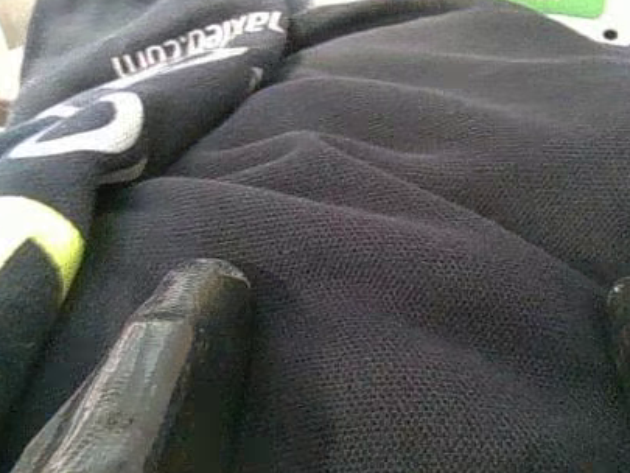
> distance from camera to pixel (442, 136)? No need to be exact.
12 cm
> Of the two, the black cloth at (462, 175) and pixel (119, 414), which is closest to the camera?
pixel (119, 414)
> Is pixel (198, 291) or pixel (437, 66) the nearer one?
pixel (198, 291)
